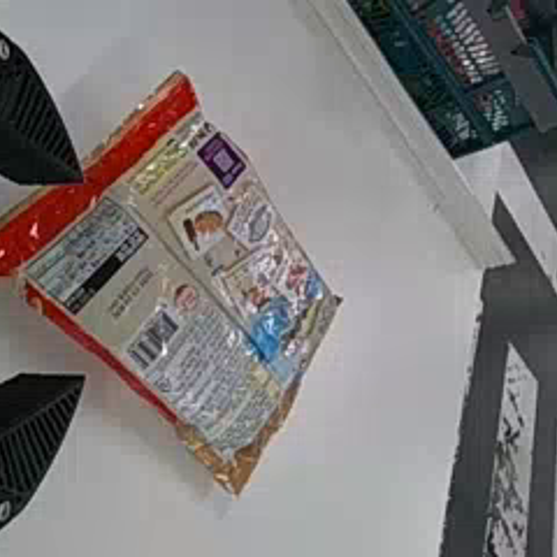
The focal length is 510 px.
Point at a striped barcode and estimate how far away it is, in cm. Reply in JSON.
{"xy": [149, 346], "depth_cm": 27.4}
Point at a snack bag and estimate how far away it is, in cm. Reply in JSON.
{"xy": [154, 258], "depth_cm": 28.4}
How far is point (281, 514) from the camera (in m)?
0.369
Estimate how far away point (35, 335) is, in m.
0.274
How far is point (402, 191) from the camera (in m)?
0.594
